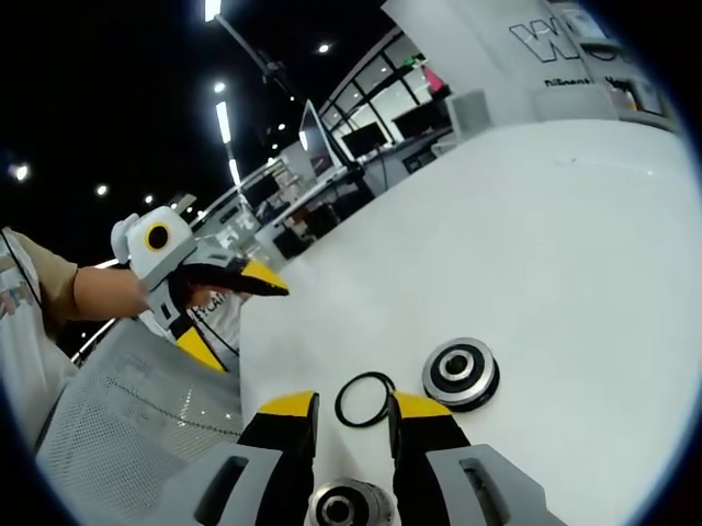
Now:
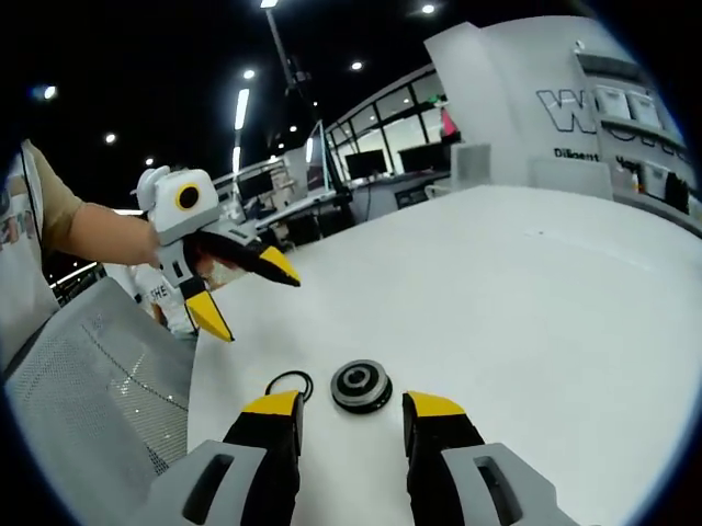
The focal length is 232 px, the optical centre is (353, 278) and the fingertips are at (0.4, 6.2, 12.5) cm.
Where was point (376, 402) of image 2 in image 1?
[485, 393]
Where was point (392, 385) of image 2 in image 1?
[496, 364]
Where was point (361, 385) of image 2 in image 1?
[465, 375]
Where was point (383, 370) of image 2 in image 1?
[486, 351]
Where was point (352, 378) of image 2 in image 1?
[451, 367]
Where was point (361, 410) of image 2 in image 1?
[468, 406]
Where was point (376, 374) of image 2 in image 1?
[481, 357]
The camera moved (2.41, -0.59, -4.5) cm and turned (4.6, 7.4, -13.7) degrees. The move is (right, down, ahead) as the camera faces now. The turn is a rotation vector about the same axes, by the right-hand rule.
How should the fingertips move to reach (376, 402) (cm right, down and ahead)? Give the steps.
In image 1: (485, 393)
Lens distortion: too large to triangulate
Depth ≈ 14.1 cm
Right of the camera ≈ 1.6 cm
Down from the camera ≈ 8.4 cm
From the fingertips = (right, down, depth) - fingertips = (1.6, 8.4, 14.1) - (0.4, 6.2, 12.5) = (1.2, 2.2, 1.6) cm
Would closing now pinch that exact spot? no
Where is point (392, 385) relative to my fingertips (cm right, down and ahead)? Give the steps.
In image 1: (496, 364)
Lens distortion: too large to triangulate
Depth ≈ 15.7 cm
Right of the camera ≈ 2.8 cm
Down from the camera ≈ 7.9 cm
From the fingertips = (right, down, depth) - fingertips = (2.8, 7.9, 15.7) - (0.4, 6.2, 12.5) = (2.4, 1.7, 3.2) cm
Would closing now pinch that exact spot? no
